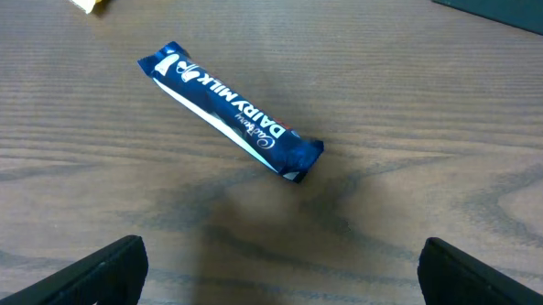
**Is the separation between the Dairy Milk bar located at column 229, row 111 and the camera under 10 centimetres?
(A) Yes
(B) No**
B

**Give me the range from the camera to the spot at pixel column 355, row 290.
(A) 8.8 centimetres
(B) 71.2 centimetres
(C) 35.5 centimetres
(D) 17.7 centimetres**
D

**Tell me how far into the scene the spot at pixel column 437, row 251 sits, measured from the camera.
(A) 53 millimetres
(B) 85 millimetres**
B

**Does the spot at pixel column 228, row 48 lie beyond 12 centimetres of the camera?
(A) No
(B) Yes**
B

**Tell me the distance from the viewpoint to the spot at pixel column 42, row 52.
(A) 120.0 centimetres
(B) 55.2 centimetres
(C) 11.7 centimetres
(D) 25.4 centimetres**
D

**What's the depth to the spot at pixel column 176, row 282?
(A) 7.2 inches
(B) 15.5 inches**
A

